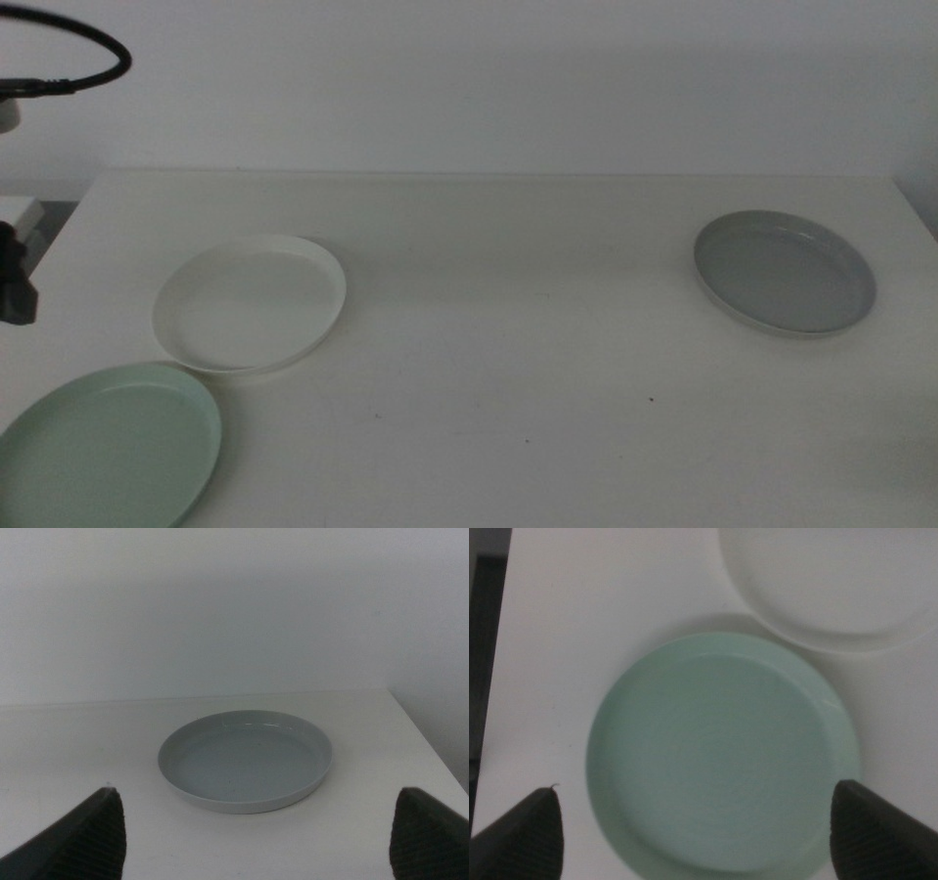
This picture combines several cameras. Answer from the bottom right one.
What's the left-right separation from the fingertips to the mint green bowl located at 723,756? Probably 2.6 centimeters right.
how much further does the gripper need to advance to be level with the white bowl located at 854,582 Around 23.6 centimeters to go.
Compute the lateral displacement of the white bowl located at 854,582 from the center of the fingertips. My estimate is 12.3 centimeters right.
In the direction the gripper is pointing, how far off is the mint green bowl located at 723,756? 17.8 centimeters along the approach axis.
